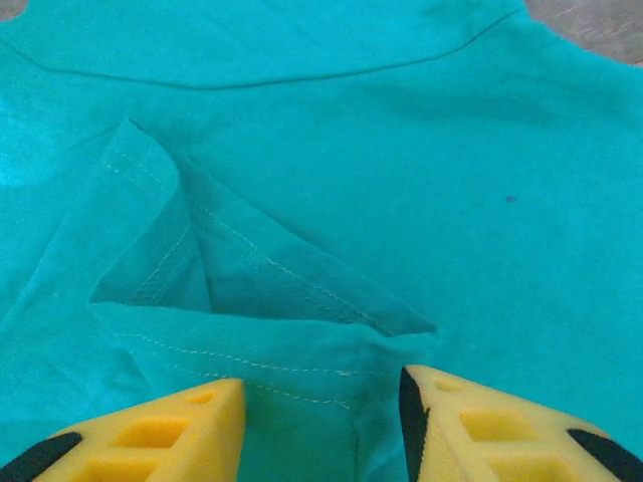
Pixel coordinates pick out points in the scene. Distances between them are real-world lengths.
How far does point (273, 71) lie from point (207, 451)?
0.389 ft

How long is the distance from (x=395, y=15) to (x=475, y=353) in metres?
0.117

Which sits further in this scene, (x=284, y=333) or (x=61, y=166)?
(x=61, y=166)

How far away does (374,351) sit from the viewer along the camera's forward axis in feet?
0.310

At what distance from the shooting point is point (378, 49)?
0.442ft

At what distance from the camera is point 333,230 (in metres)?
0.134

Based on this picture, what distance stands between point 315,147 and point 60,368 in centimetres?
11.2

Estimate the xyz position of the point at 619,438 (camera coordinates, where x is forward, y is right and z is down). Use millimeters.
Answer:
(124, 96, 62)

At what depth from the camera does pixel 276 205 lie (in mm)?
135

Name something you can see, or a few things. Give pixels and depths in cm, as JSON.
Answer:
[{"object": "teal t-shirt", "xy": [422, 171], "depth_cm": 13.3}]

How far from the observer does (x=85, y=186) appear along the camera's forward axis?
0.458ft

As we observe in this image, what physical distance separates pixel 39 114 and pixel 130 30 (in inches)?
1.78

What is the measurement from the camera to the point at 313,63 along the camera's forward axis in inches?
5.36

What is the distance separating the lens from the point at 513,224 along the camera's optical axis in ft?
0.425

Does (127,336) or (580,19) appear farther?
(580,19)

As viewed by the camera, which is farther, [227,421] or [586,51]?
[586,51]

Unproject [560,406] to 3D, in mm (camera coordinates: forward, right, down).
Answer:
(126, 79, 53)

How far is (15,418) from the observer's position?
134mm
